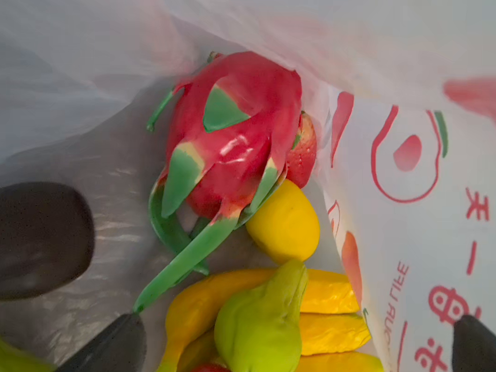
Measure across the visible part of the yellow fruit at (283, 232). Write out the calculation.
Physical span ≈ 5.9 cm
Opposite edges: (265, 253), (311, 203)
Span in pixels = √((311 - 265)² + (253 - 203)²) = 68 px
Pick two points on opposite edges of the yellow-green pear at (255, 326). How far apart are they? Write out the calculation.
Physical span ≈ 5.9 cm
Opposite edges: (215, 323), (300, 330)
Span in pixels = √((300 - 215)² + (330 - 323)²) = 85 px
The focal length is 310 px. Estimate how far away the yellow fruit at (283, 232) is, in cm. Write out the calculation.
Depth = focal length · physical span / span in pixels = 310 · 5.9 / 68 = 26.9 cm
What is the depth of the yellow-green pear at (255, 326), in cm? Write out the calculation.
Depth = focal length · physical span / span in pixels = 310 · 5.9 / 85 = 21.5 cm
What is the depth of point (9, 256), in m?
0.159
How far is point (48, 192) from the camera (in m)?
0.174
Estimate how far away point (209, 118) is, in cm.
19.5
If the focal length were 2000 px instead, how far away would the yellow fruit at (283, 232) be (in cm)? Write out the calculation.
Depth = focal length · physical span / span in pixels = 2000 · 5.9 / 68 = 173.5 cm
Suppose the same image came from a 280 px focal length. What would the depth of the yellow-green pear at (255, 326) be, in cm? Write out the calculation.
Depth = focal length · physical span / span in pixels = 280 · 5.9 / 85 = 19.4 cm
